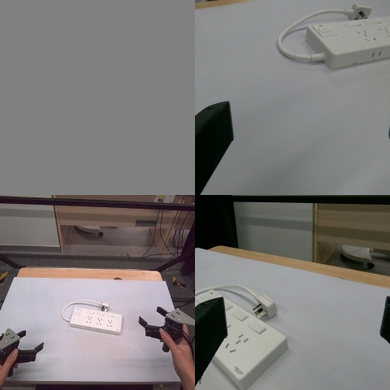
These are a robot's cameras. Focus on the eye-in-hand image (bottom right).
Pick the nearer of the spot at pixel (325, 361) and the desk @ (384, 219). The spot at pixel (325, 361)
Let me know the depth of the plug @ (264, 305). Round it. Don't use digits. Thirty-one centimetres
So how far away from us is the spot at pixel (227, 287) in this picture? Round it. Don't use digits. Forty centimetres
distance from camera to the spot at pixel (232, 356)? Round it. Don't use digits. Twenty-three centimetres
